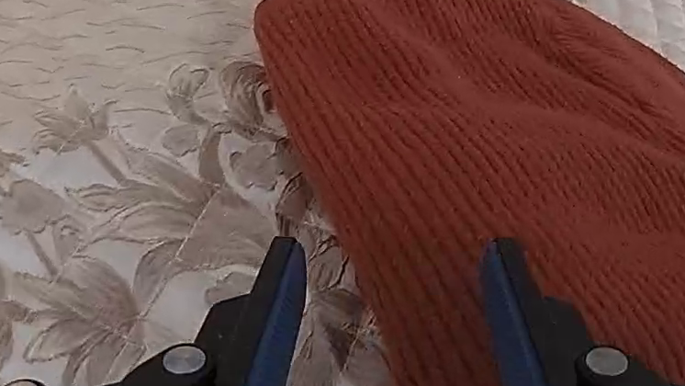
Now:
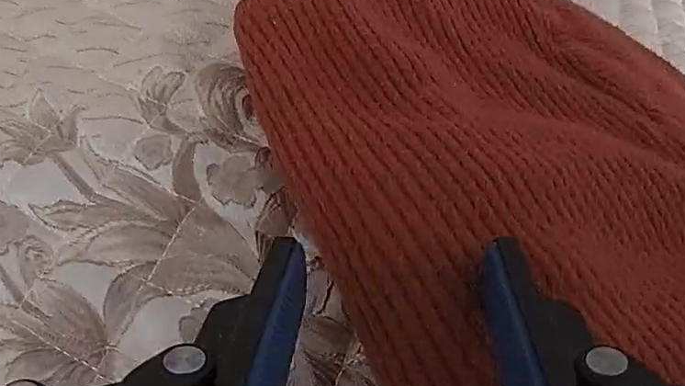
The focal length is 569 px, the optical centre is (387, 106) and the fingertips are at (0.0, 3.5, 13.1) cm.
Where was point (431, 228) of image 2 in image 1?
[436, 206]
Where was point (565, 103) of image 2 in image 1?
[562, 96]
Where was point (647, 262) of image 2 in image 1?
[639, 241]
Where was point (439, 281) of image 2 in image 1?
[444, 256]
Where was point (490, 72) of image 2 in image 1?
[492, 67]
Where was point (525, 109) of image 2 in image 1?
[524, 101]
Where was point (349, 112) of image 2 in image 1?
[360, 102]
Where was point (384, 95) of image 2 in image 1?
[393, 86]
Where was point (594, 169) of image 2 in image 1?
[588, 156]
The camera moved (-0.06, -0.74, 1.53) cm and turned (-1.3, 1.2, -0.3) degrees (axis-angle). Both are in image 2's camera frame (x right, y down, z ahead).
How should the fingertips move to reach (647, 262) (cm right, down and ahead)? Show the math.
Same point in image 1: (639, 241)
Lens distortion: too large to triangulate
Estimated depth ~ 14.3 cm
Right of the camera ~ 7.3 cm
Down from the camera ~ 4.3 cm
From the fingertips = (right, down, depth) - fingertips = (7.3, 4.3, 14.3) - (0.0, 3.5, 13.1) = (7.3, 0.8, 1.2) cm
Between the fingers? no
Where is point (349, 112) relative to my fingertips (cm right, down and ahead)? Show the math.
Same point in image 1: (360, 102)
Lens distortion: small
Corrected for the turn = (360, 102) rotated by (1.3, -1.2, 0.3) degrees = (348, 89)
Shift in y = 89 - 112 = -23 px
Pixels from centre = 89 - 106 = -17 px
Depth = (focal length * move down - pixels from centre * move ahead) / shift = (569 * (-0.74) - (-17) * 1.53) / (-23) = (-421.06 - (-26.01)) / (-23) = -395.05 / (-23) = 17.2 cm
Right of the camera = (x - centre x) * depth / focal length = (349 - 387) * 17.2 / 569 = -1.1 cm
Down from the camera = (y - centre y) * depth / focal length = (112 - 106) * 17.2 / 569 = 0.2 cm
From the fingertips = (right, down, depth) - fingertips = (-1.1, 0.2, 17.2) - (0.0, 3.5, 13.1) = (-1.1, -3.3, 4.1) cm
Between the fingers? no
